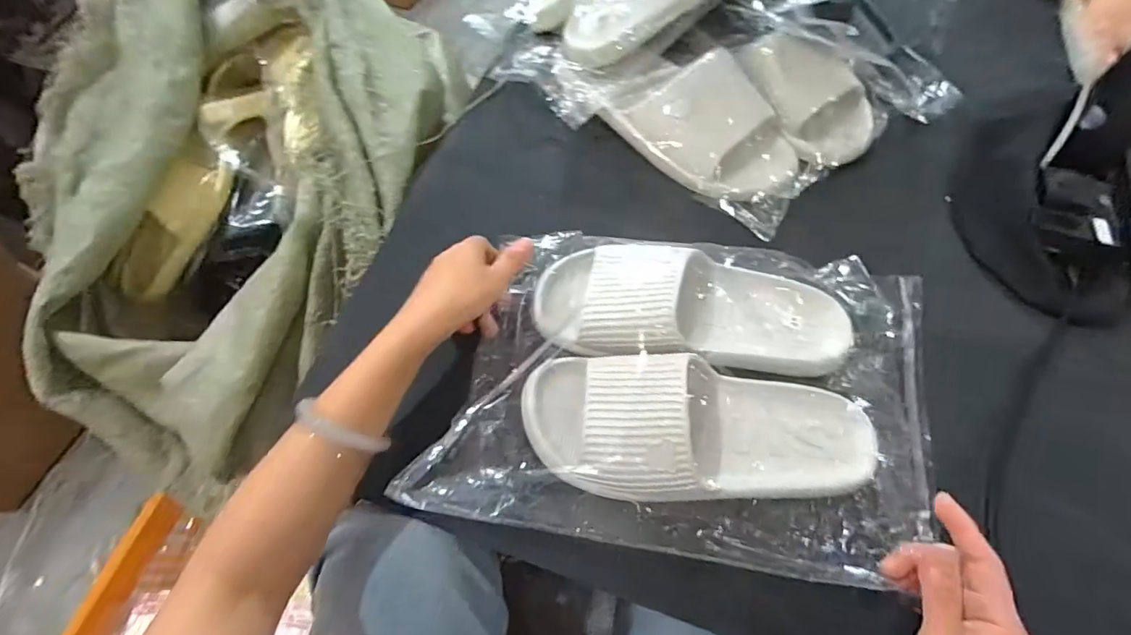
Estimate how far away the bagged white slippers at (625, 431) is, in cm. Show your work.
Endpoints: (427, 448), (933, 538)
Physical size: about 39.2 cm
Size in pixels = sqrt((933 - 427)^2 + (538 - 448)^2) = 514 px
Focal length: about 520 px
Distance from the camera = focal length * physical size / size in pixels = 520 * 39.2 / 514 = 39.7 cm
